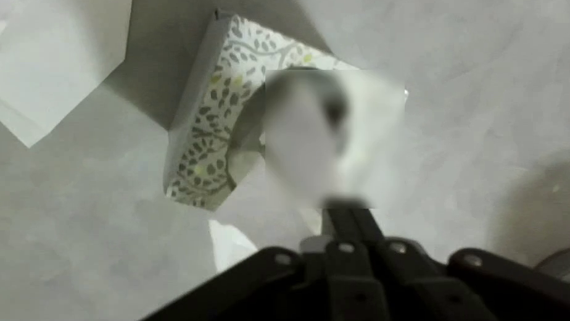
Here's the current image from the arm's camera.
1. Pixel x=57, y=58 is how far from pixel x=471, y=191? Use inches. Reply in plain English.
The direct distance between pixel x=471, y=191 and pixel x=57, y=58 works out to 15 in.
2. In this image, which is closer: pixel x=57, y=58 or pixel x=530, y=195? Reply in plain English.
Comparing how far pixel x=57, y=58 and pixel x=530, y=195 are from the camera, the nearer is pixel x=57, y=58.
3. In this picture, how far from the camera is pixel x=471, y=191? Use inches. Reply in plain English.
The camera sees pixel x=471, y=191 at a depth of 18 in.
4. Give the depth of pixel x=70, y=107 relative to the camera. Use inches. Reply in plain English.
The camera sees pixel x=70, y=107 at a depth of 14 in.
